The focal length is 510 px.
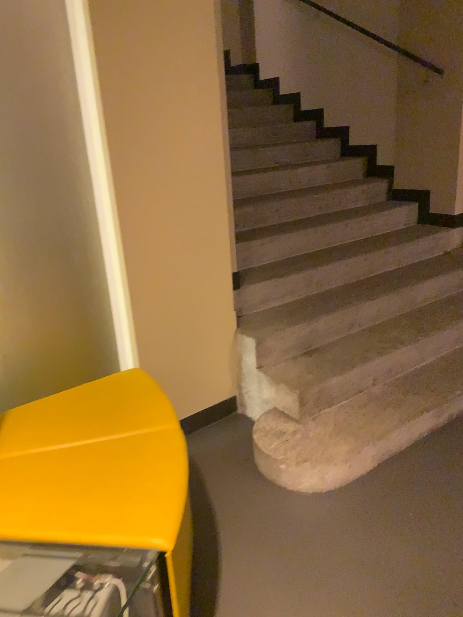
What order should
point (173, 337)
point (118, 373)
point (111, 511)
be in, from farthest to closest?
point (173, 337) → point (118, 373) → point (111, 511)

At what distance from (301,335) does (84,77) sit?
5.02 feet

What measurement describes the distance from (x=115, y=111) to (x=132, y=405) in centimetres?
111

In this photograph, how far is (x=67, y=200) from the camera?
207 cm

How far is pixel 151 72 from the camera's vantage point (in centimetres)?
201

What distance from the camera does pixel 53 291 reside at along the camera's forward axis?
2.12 meters

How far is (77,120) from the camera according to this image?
2.03 m

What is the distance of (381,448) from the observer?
2176mm

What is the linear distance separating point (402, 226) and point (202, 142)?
2.04 meters

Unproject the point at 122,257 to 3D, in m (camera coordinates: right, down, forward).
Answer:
(-0.45, -0.18, 2.13)

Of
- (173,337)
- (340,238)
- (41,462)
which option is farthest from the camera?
(340,238)

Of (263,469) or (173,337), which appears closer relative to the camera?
(263,469)

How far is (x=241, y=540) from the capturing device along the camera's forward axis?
1.85 m

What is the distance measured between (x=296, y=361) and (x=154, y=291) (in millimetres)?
779

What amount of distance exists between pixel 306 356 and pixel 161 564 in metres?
1.45

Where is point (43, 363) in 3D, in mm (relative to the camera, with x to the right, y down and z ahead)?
(-788, 262, 2162)

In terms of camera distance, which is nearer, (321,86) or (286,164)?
(286,164)

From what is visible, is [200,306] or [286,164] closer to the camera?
[200,306]

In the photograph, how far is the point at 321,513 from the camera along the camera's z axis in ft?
6.42

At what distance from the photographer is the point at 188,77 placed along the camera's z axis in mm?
2111

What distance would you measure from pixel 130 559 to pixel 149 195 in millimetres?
1383

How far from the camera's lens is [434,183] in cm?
370

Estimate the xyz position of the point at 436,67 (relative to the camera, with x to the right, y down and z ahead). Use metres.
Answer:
(1.40, -1.59, 3.49)
